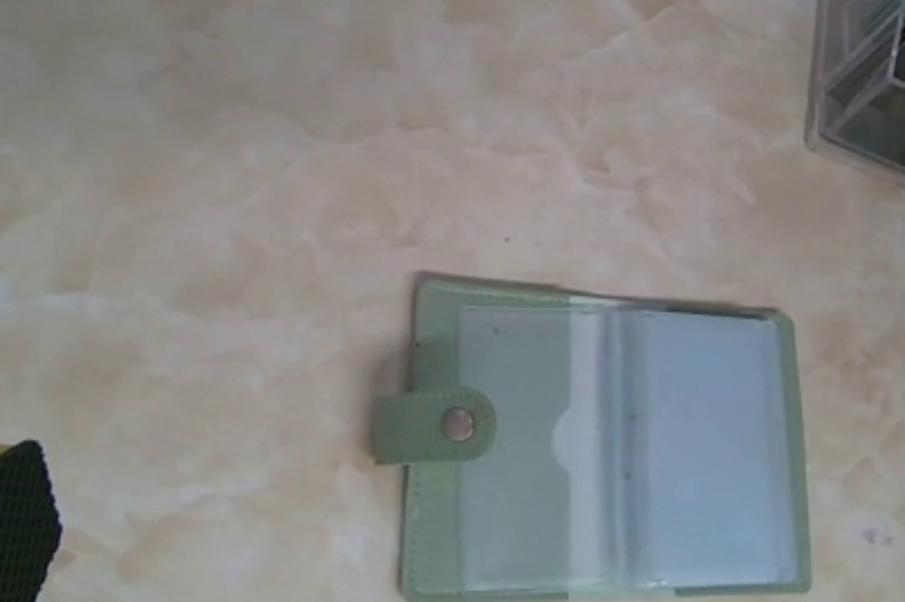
The left gripper takes the card holder located at (600, 448) and the right gripper takes the strap located at (436, 425), both held across their width. Which gripper is opened further, left arm or right arm? Left arm
Would a photo of the card holder located at (600, 448) taken from the same distance as one of the strap located at (436, 425) show it larger? Yes
If the arm reached for the image centre instead of the card holder located at (600, 448), which way would it be off from the card holder located at (600, 448), right or left? Left
